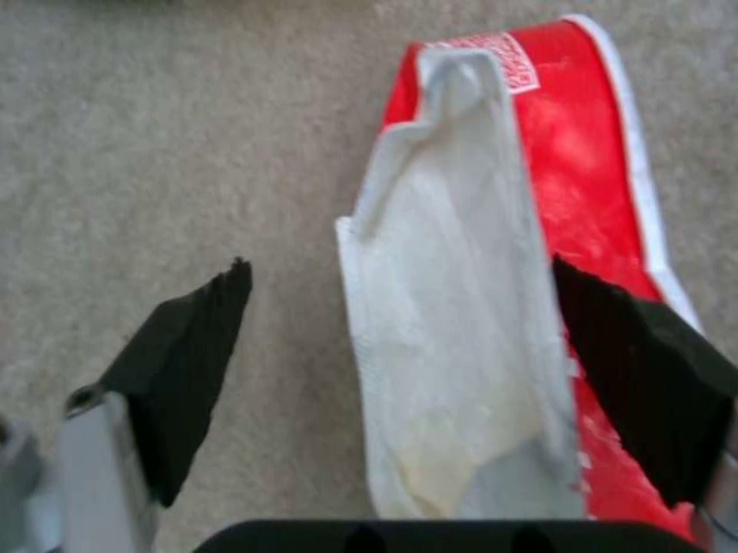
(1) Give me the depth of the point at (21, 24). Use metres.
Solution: The camera is 0.147 metres from the point at (21, 24).
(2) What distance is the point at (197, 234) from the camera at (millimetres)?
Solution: Its depth is about 135 millimetres.
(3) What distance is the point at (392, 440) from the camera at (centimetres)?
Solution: 11.4 centimetres or so.
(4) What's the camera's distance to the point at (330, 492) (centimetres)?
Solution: It's about 12.2 centimetres away.
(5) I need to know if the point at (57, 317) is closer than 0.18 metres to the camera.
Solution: Yes
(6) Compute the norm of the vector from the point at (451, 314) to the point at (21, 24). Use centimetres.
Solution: They're about 18.4 centimetres apart.
